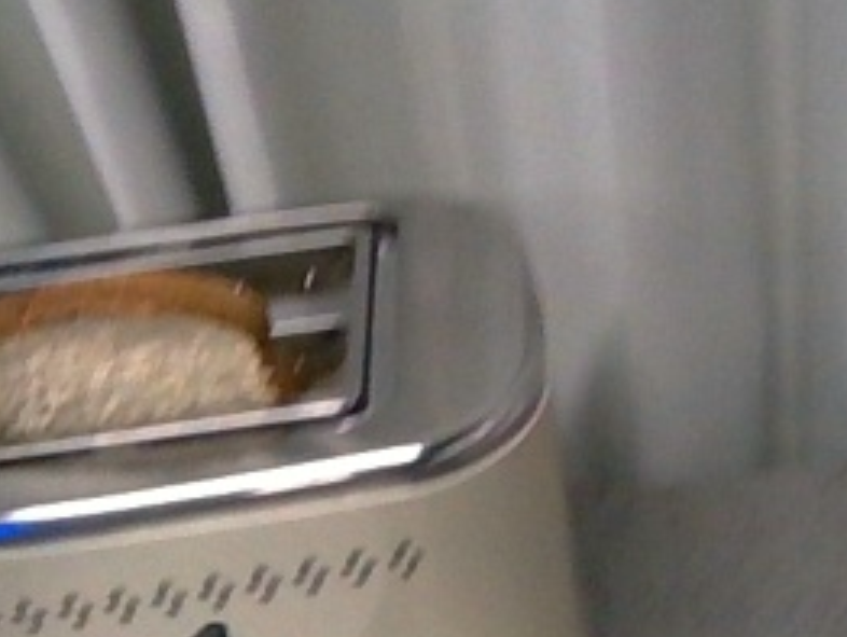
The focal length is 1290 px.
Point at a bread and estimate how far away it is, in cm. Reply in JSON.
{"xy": [114, 354], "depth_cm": 35.5}
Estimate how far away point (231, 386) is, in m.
0.360
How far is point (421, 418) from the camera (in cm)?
35.1
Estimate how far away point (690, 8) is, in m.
0.487
